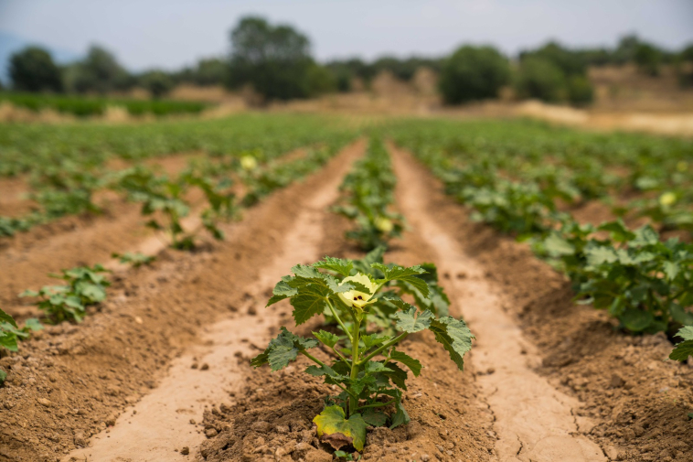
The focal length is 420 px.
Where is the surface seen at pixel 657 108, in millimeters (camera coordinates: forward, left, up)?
(46844, -34575, 13607)

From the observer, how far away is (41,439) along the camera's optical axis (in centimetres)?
236

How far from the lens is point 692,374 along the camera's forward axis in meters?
2.77

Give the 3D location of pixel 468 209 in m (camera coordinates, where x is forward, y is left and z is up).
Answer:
(8.40, -2.43, 0.42)

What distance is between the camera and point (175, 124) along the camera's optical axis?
1066 inches

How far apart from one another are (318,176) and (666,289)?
973 centimetres

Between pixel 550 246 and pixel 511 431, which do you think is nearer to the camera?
pixel 511 431

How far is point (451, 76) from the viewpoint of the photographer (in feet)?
194

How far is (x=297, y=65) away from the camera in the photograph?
2714 inches

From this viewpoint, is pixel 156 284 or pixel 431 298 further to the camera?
pixel 156 284

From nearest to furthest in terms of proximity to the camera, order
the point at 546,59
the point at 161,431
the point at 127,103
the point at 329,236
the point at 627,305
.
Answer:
the point at 161,431 < the point at 627,305 < the point at 329,236 < the point at 127,103 < the point at 546,59

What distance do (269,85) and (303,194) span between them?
62449mm

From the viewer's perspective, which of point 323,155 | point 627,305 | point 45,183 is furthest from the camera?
point 323,155

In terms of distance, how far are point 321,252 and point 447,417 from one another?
3.64 m

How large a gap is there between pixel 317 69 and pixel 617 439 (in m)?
73.6

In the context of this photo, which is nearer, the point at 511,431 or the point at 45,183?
the point at 511,431

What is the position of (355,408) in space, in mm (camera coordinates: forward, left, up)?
(2305, -47, -969)

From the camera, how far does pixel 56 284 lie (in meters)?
4.84

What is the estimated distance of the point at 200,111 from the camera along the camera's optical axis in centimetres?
4666

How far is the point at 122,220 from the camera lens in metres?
7.25

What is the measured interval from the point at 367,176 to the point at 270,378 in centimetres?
598

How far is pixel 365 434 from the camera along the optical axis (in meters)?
2.23

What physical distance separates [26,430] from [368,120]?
1724 inches
